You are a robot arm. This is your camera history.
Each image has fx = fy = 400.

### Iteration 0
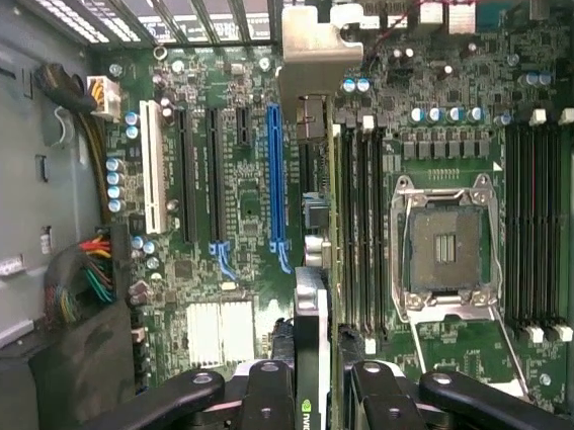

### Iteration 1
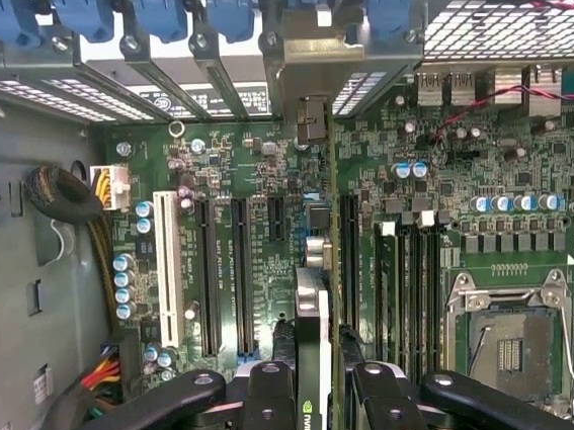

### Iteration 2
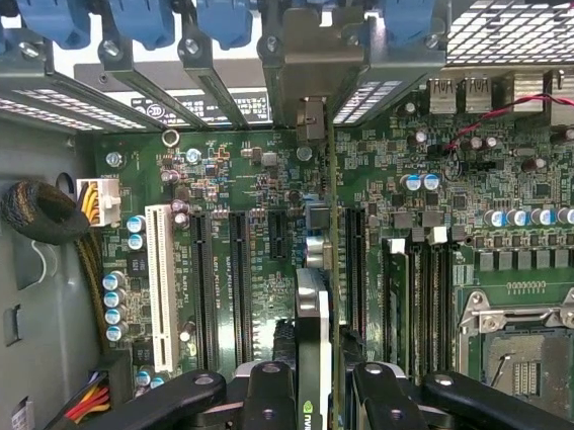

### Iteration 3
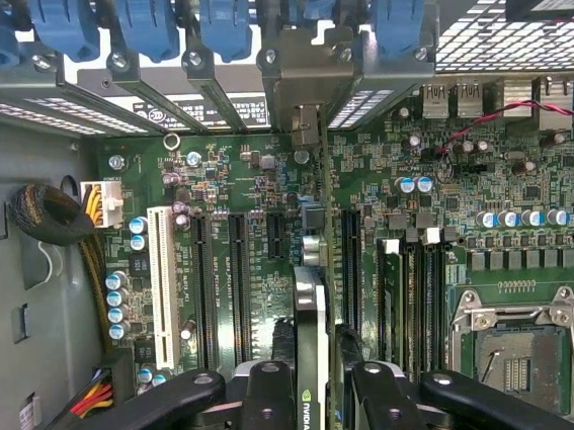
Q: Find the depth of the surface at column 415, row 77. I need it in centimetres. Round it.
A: About 11 cm
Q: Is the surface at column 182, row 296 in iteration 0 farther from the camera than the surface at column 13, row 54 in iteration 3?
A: Yes
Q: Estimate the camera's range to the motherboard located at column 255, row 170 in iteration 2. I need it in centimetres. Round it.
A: About 21 cm
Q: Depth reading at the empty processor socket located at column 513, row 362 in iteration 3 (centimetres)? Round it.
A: About 23 cm
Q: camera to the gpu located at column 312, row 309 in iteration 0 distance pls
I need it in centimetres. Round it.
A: About 14 cm
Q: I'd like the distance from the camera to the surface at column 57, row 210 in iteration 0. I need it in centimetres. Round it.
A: About 23 cm
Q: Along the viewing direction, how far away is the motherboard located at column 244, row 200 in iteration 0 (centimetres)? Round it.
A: About 27 cm
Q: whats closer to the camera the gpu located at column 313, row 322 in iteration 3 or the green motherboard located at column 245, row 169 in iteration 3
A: The gpu
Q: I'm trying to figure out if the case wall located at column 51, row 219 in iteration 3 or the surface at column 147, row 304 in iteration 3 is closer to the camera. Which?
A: The case wall located at column 51, row 219 in iteration 3
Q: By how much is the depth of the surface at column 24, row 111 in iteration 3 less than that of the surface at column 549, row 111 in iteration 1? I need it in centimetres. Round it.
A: 6 cm
